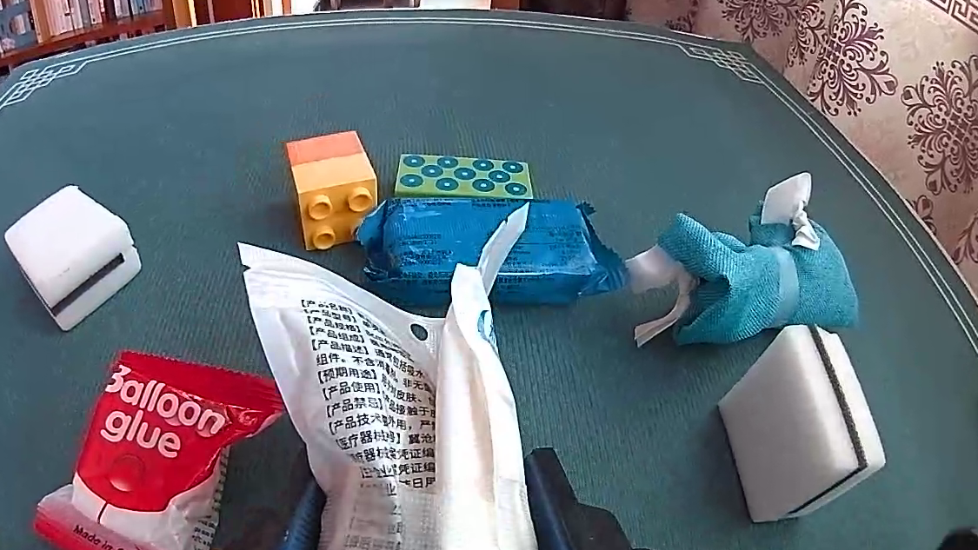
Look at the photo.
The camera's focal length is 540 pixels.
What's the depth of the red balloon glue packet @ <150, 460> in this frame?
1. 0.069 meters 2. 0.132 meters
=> 2
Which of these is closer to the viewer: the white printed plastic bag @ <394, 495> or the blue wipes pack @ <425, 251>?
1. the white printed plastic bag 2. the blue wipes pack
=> 1
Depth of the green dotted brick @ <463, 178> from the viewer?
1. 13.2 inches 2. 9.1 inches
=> 2
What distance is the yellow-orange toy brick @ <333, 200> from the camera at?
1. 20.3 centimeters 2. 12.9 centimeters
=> 1
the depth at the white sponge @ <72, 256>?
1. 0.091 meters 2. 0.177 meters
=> 2
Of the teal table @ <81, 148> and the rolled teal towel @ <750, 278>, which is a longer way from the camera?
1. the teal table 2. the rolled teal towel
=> 1
